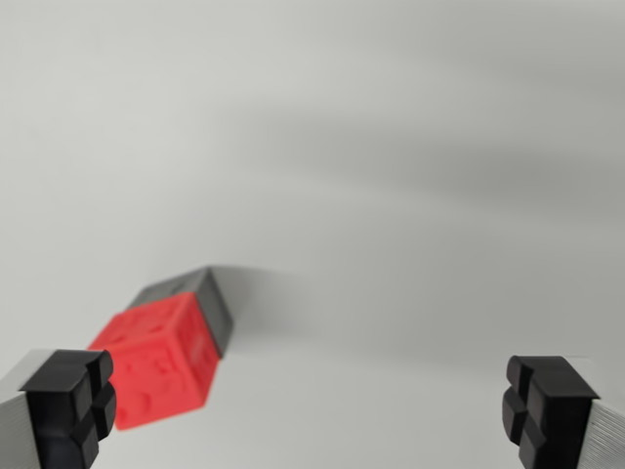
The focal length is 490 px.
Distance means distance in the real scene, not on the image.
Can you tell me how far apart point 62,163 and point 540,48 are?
347 millimetres

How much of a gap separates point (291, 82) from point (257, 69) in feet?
0.08

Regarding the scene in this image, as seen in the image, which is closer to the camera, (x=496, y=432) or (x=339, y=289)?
(x=339, y=289)

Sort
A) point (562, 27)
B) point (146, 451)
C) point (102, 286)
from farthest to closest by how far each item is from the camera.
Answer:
1. point (146, 451)
2. point (102, 286)
3. point (562, 27)

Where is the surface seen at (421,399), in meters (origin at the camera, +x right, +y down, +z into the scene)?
(0.084, 0.135, 0.413)

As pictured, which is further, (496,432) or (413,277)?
(496,432)

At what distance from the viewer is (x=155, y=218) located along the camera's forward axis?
0.37m

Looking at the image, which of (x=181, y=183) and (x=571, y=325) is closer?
(x=181, y=183)

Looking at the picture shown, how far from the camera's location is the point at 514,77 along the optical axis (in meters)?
0.35

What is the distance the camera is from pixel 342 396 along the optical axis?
16.18 inches

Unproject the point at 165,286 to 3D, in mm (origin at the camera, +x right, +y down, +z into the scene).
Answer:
(-115, 38, 368)

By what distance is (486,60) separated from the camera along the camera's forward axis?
34.6 centimetres

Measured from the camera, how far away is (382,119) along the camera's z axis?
1.164 feet

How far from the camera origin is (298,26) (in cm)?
33.8

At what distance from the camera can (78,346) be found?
39.6 cm

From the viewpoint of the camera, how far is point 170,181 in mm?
364

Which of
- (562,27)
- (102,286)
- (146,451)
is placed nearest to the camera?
(562,27)

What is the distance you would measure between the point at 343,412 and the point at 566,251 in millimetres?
220

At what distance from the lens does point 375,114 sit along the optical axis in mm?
354

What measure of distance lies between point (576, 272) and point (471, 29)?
0.20m

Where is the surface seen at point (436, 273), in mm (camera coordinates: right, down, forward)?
(90, 29, 385)

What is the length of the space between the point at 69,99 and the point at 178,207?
0.10 m

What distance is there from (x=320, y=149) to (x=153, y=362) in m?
0.18
